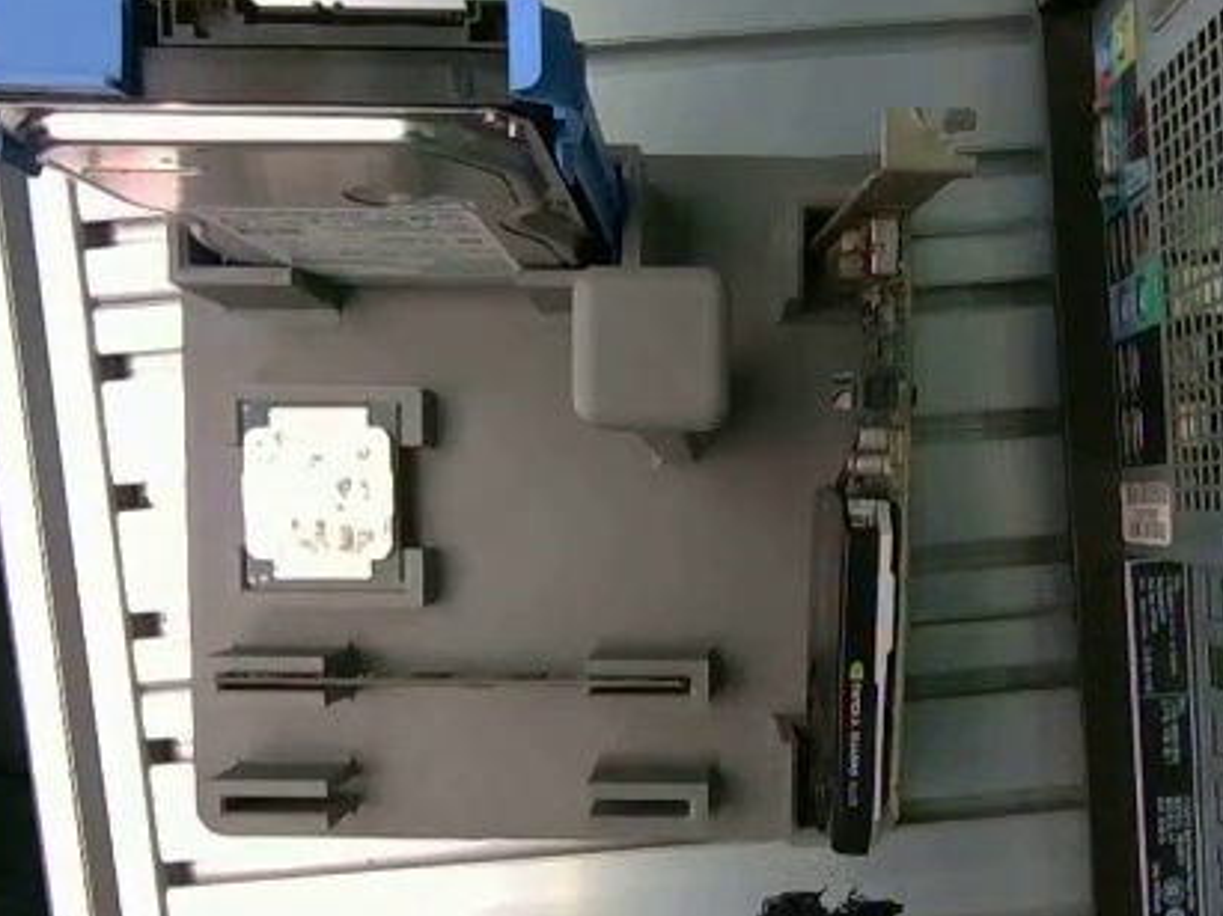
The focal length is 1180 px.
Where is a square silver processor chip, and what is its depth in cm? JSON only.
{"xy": [322, 465], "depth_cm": 33.9}
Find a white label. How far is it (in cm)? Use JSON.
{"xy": [421, 239], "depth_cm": 28.3}
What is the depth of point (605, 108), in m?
0.354
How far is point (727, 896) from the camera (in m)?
0.373
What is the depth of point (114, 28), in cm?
19.5
